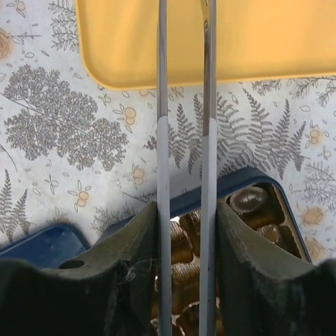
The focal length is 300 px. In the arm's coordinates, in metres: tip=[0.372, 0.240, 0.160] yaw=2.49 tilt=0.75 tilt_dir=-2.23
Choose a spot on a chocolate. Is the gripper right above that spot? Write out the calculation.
Chocolate: at (249, 199)
Spot straight below the gripper: (188, 170)
Offset right in the image ≈ 0.055 m
Offset up in the image ≈ -0.025 m
Image right, in the arm's axes = (cos(yaw), sin(yaw)) = (cos(2.49), sin(2.49)) = (-0.795, 0.606)
Image up, in the arm's axes = (-sin(yaw), cos(yaw)) = (-0.606, -0.795)
Move = offset right * image right + offset up * image up = 0.055 * (-0.795, 0.606) + (-0.025) * (-0.606, -0.795) = (-0.029, 0.053) m
Goal = tip + move = (0.372, 0.240) + (-0.029, 0.053) = (0.343, 0.293) m
Distance to move = sqrt((-0.029)^2 + 0.053^2) = 0.060 m
Lined up (within 0.02 m)? 0.060 >= 0.02, so no
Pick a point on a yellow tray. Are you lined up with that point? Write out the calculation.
Yellow tray: at (309, 42)
Spot straight below the gripper: (188, 170)
Offset right in the image ≈ 0.114 m
Offset up in the image ≈ 0.121 m
Image right, in the arm's axes = (cos(yaw), sin(yaw)) = (cos(2.49), sin(2.49)) = (-0.795, 0.606)
Image up, in the arm's axes = (-sin(yaw), cos(yaw)) = (-0.606, -0.795)
Move = offset right * image right + offset up * image up = 0.114 * (-0.795, 0.606) + 0.121 * (-0.606, -0.795) = (-0.164, -0.027) m
Goal = tip + move = (0.372, 0.240) + (-0.164, -0.027) = (0.208, 0.213) m
Distance to move = sqrt((-0.164)^2 + (-0.027)^2) = 0.166 m
Lined up (within 0.02 m)? 0.166 >= 0.02, so no
